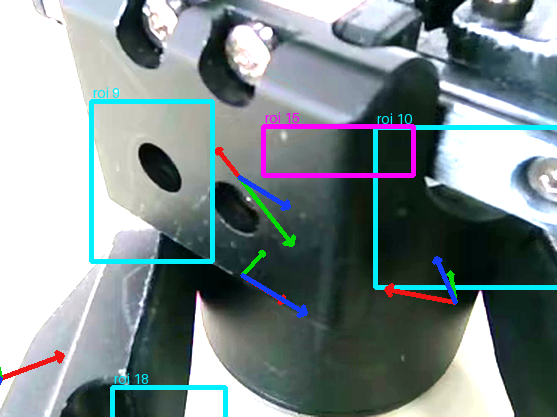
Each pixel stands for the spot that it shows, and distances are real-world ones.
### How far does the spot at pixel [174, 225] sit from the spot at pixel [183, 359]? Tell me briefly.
Roughly 2.1 cm in a straight line.

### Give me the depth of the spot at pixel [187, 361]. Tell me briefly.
It's roughly 8.0 cm from the lens.

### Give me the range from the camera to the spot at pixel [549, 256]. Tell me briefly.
Depth: 6.9 cm.

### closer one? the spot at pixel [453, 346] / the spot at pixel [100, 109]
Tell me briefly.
It's the spot at pixel [100, 109].

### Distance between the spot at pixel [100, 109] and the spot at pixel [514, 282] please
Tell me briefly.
Around 5.5 cm.

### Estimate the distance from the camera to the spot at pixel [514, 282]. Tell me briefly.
Close to 7.6 cm.

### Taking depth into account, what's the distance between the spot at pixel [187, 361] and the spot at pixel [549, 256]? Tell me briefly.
About 4.8 cm apart.

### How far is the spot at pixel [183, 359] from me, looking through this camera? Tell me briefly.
Around 7.8 cm.

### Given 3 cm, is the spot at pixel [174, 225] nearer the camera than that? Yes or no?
No.

